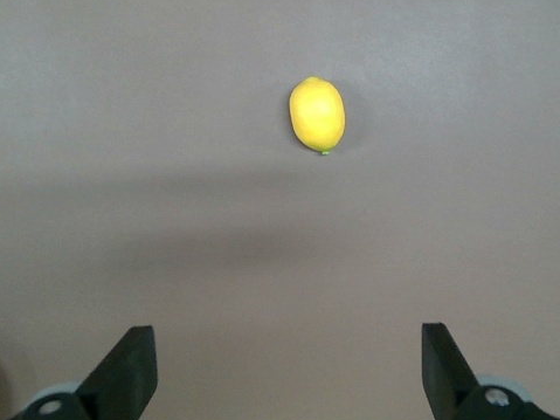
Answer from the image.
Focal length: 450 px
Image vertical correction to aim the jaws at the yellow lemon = up
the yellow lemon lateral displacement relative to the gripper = 11 millimeters to the right
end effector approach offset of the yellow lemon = 363 millimeters
